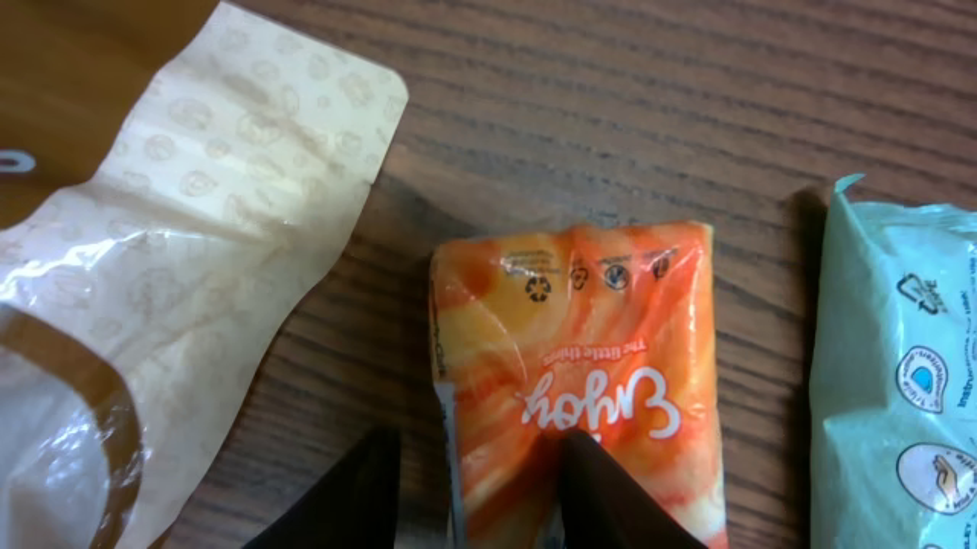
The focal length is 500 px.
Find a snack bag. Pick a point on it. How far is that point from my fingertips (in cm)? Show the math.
Where the fingertips would meet: at (483, 454), depth ≈ 9.5 cm
Snack bag: at (574, 333), depth ≈ 8.6 cm
Forward = object depth - fingertip depth = 8.6 - 9.5 = -0.9 cm
Right of the fingertips ≈ 1.6 cm
Down from the fingertips ≈ -2.4 cm
Distance = sqrt(forward^2 + right^2 + down^2) = sqrt((-0.9)^2 + 1.6^2 + (-2.4)^2) = 3.0 cm
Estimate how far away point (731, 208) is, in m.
0.12
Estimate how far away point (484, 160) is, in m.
0.11
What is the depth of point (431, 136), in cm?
11.2
